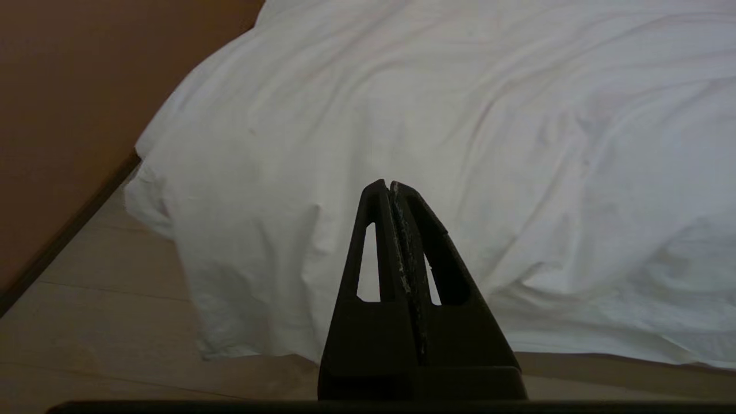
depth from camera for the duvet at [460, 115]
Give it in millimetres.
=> 359 mm
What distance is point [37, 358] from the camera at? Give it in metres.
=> 0.795 m
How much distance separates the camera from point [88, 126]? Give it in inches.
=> 40.5 in
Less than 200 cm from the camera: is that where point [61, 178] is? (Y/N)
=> Y
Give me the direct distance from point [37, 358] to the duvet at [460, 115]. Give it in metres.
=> 0.999 m
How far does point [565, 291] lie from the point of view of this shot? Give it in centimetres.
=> 34.5 cm
